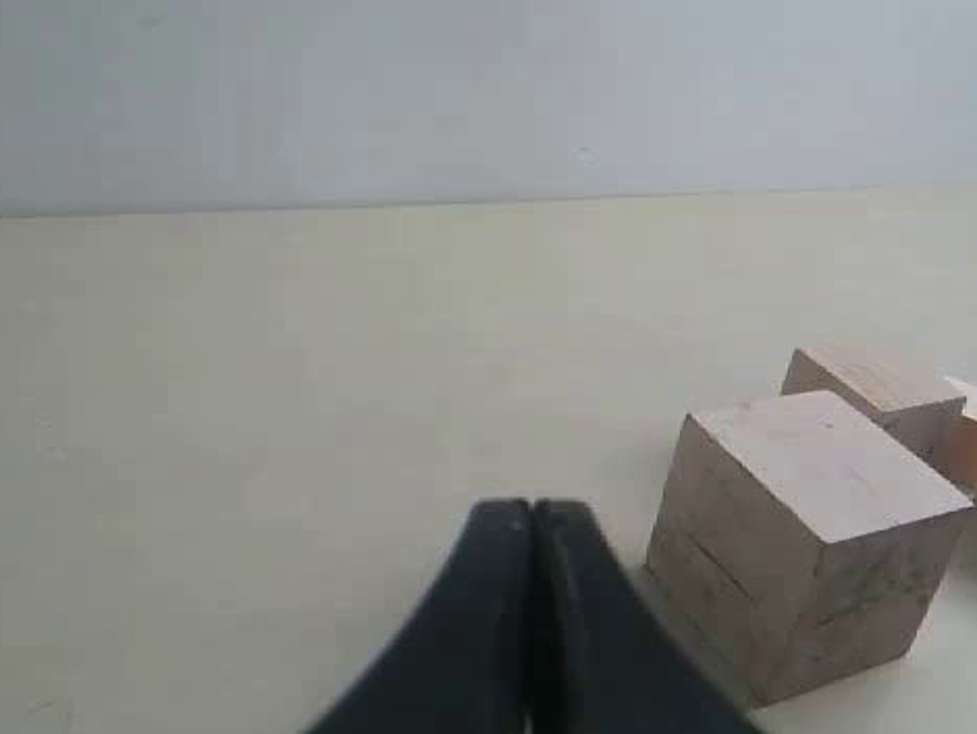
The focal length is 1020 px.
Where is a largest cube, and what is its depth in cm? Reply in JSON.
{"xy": [805, 535], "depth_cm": 35.0}
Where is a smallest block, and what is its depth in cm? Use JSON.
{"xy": [965, 452], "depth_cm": 52.9}
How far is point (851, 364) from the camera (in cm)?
51.5
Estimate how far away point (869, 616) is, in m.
0.382
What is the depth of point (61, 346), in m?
0.527
